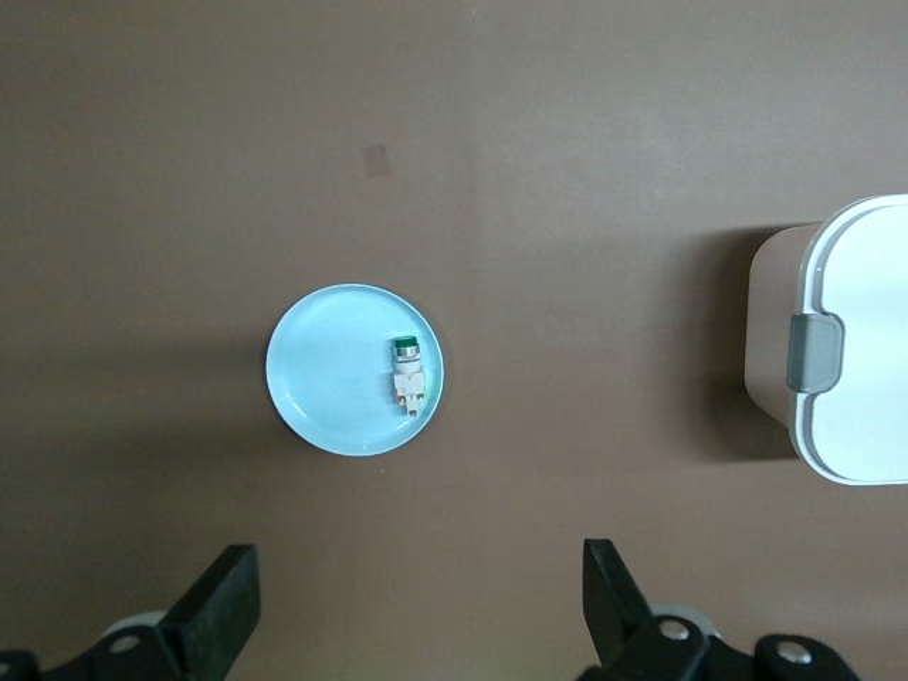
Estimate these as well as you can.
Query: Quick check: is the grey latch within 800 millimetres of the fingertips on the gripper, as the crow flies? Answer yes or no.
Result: yes
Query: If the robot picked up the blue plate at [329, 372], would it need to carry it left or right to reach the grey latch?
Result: right
